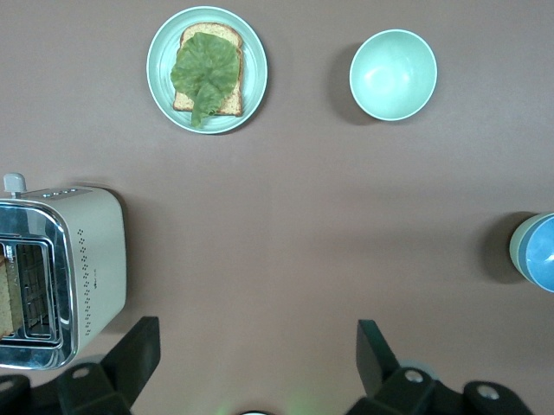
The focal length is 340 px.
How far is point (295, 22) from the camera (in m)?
0.56
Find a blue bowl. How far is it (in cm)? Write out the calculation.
Position in the image: (538, 252)
Opposite edges: (531, 217), (531, 282)
Apparent size = 282 - 217 = 65 px
Actual size: about 11.2 cm
Distance from the camera = focal length * actual size / apparent size = 340 * 11.2 / 65 = 58.6 cm
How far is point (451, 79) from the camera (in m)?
0.57
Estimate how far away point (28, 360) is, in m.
0.48
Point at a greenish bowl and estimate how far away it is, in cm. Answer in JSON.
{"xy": [514, 246], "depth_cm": 58.3}
